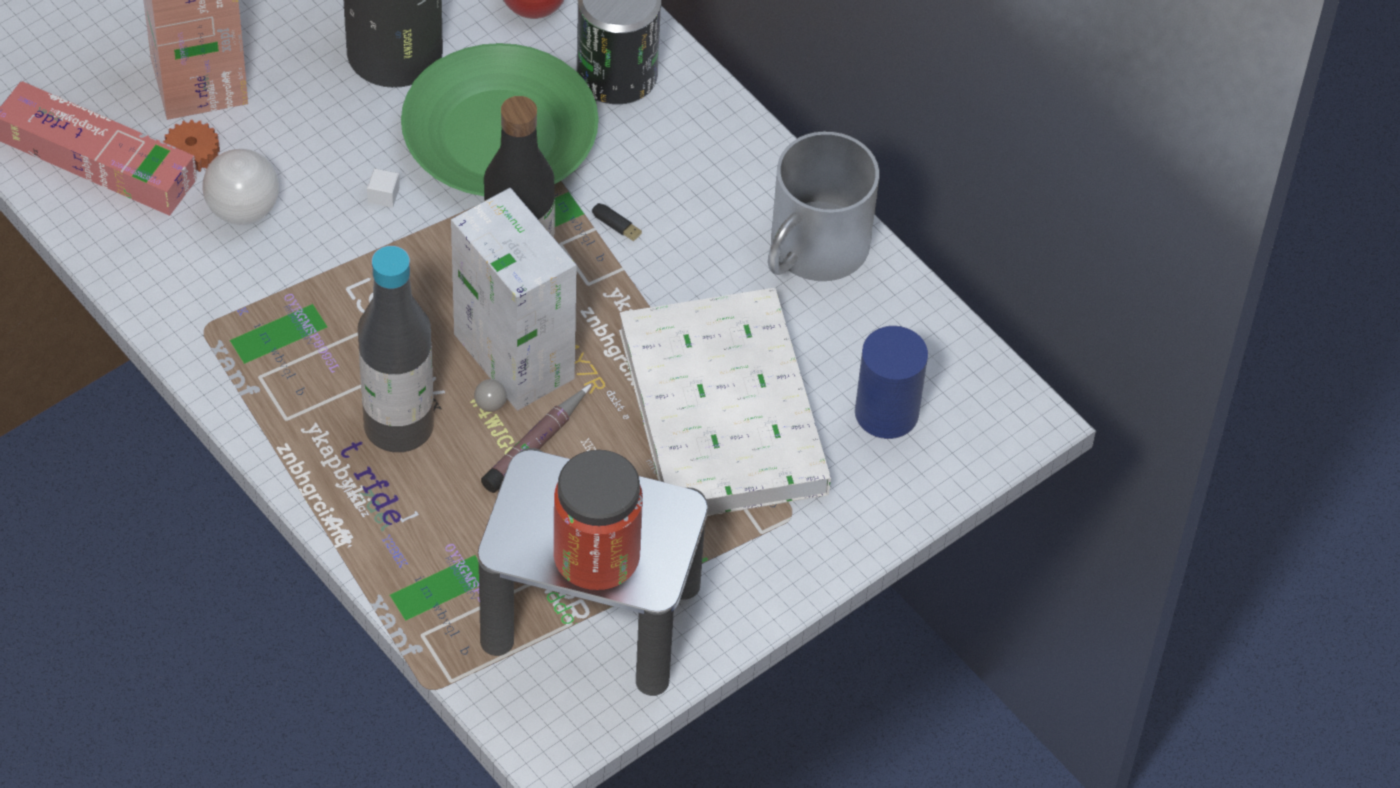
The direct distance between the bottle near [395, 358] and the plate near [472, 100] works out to 0.41 meters.
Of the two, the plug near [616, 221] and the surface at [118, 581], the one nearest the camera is the plug near [616, 221].
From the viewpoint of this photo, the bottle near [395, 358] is 3.07 meters away.
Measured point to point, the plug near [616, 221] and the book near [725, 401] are 0.22 meters apart.
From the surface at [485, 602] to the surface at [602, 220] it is 0.46 meters.
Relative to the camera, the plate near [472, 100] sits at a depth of 3.40 meters.
